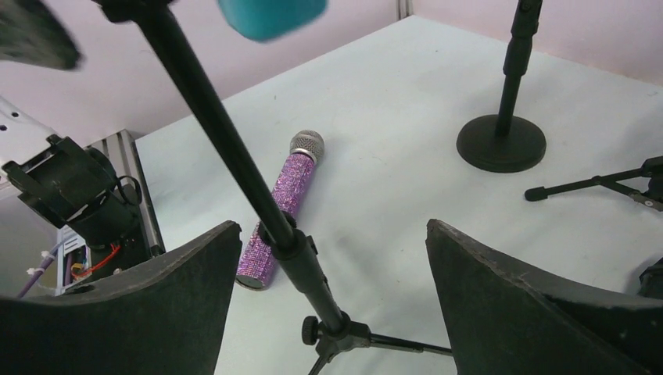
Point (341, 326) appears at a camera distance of 0.230 m.
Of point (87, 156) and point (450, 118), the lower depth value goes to point (87, 156).
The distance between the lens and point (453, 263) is 0.119 m.
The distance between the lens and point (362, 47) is 0.756 m.
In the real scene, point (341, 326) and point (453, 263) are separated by 0.136 m, point to point.
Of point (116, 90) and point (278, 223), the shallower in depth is point (278, 223).
